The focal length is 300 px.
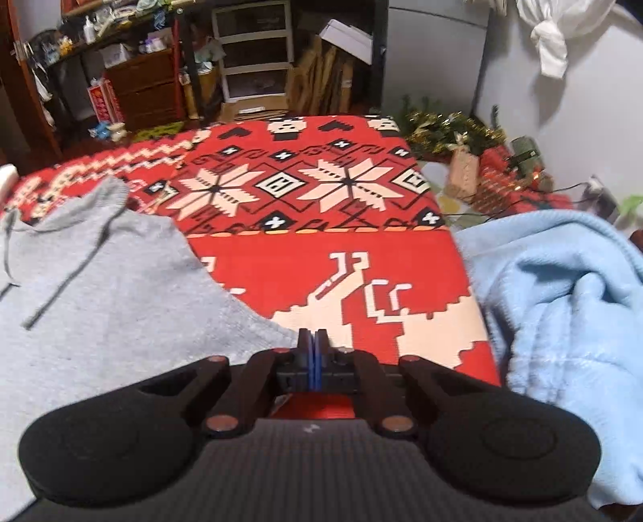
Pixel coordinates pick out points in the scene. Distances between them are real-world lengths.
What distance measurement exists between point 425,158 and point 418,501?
4.397 feet

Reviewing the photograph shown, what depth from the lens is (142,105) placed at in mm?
1423

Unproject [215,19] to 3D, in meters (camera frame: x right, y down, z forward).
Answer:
(-0.550, -1.421, 1.227)

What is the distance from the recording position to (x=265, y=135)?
346mm

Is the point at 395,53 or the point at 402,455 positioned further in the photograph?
the point at 395,53

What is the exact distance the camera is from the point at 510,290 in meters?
0.194

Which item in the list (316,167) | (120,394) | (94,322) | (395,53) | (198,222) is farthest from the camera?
(395,53)

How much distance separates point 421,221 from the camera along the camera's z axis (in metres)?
0.235

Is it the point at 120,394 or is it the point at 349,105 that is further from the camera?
the point at 349,105

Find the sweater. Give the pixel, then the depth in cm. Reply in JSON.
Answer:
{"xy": [101, 305], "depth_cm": 19.1}

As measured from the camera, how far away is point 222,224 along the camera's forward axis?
246mm

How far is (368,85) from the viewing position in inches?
53.16

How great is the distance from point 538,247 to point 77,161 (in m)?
0.645

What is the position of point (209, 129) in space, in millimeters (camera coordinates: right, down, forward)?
(-141, -190, 371)

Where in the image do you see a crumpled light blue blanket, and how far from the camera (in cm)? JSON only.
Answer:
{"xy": [563, 305], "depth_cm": 15.8}

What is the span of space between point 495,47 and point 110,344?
1.747 metres

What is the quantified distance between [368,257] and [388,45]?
1.351 meters

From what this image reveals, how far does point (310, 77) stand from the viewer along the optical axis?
1.324 meters

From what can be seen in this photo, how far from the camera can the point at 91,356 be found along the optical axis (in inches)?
6.45
